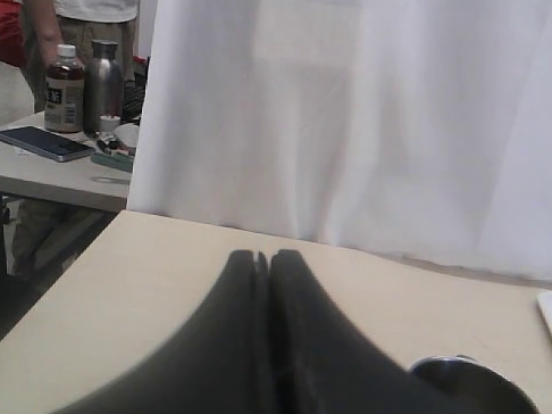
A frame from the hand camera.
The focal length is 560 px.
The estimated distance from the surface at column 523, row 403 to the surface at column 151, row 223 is 46.7 cm.
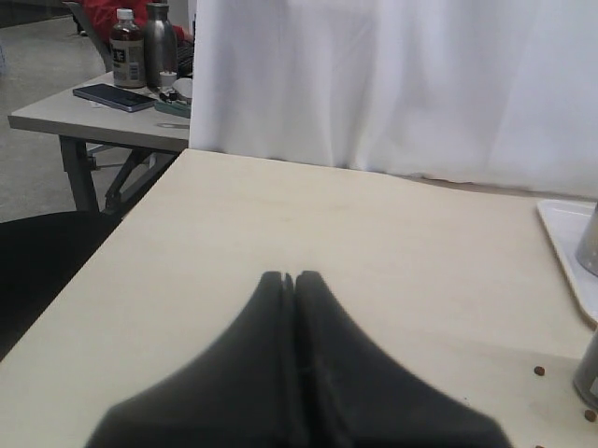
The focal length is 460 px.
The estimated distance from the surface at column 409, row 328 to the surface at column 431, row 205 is 24.4 cm.
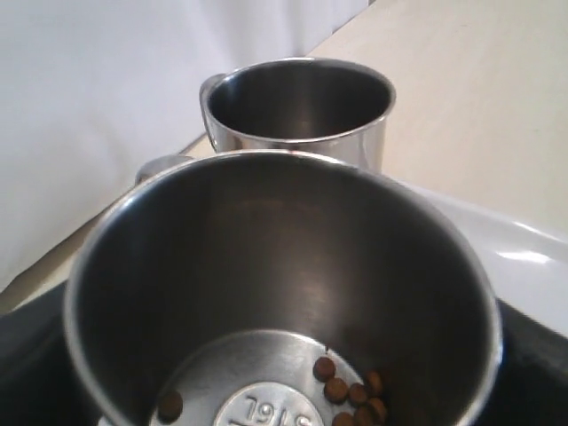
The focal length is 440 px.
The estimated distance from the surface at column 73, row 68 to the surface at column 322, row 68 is 12.5 cm.
